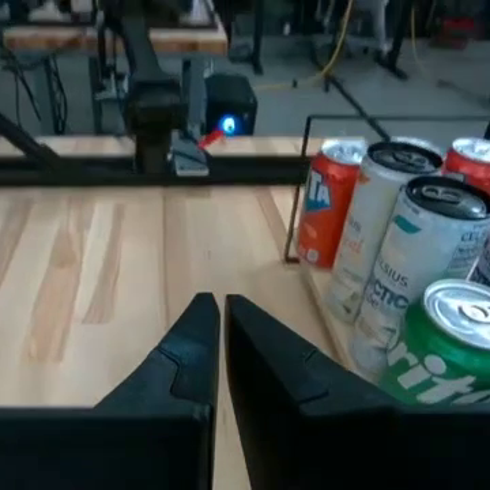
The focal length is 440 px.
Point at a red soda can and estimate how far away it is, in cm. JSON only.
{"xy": [334, 170], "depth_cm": 39.7}
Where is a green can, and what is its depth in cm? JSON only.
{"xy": [458, 351], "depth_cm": 23.0}
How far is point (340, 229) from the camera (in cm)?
42.5
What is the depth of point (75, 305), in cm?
47.3
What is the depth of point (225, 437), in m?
0.356
